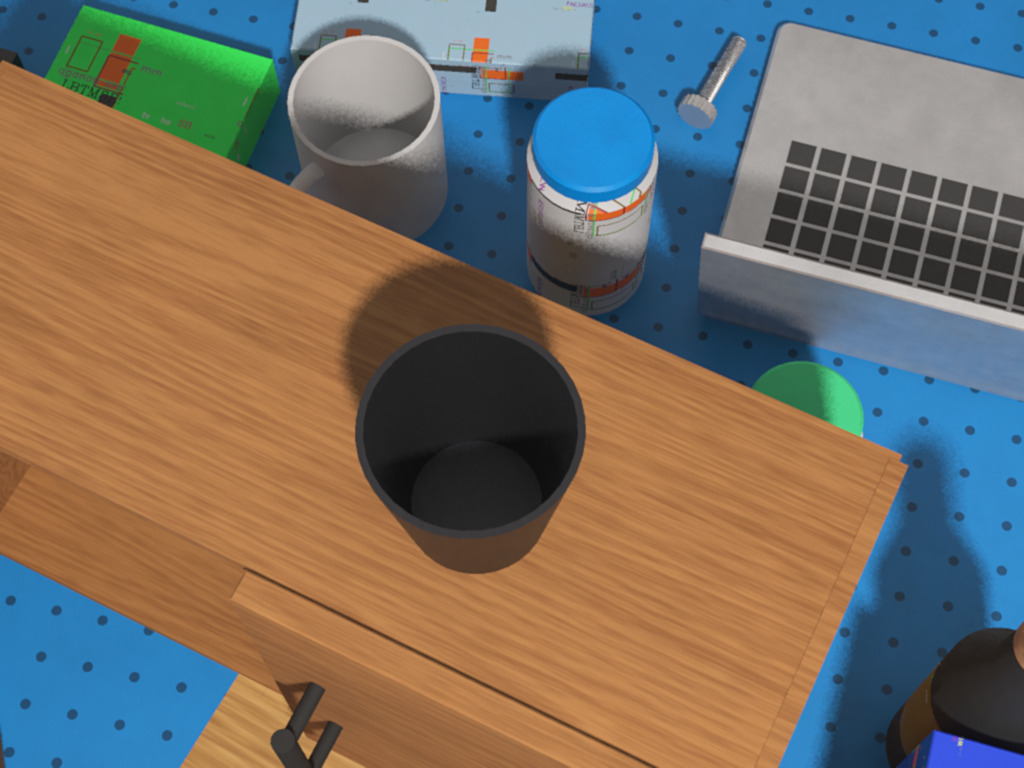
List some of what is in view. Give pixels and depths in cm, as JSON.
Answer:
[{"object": "mug", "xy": [369, 122], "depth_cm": 109.6}, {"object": "bolt", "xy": [701, 103], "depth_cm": 108.5}]

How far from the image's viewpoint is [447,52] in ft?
3.557

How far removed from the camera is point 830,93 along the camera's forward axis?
1101mm

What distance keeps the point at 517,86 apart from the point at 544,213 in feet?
0.579

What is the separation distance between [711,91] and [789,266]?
0.922 ft

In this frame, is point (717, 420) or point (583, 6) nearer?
point (717, 420)

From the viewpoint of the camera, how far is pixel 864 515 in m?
0.715

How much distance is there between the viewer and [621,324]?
105.2 centimetres

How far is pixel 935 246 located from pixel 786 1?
0.669 ft

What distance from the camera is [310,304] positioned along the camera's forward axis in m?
0.756

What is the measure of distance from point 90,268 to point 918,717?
457mm

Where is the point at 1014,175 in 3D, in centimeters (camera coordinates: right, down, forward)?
(31.0, -12.9, 107.6)

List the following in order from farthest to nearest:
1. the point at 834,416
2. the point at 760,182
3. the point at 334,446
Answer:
the point at 760,182
the point at 834,416
the point at 334,446

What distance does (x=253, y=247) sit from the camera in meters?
0.767

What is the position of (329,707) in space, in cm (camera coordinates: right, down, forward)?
(-8.6, 15.3, 82.4)

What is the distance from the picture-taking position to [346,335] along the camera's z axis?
0.750 metres

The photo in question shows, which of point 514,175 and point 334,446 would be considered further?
point 514,175

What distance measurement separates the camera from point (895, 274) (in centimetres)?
105.0
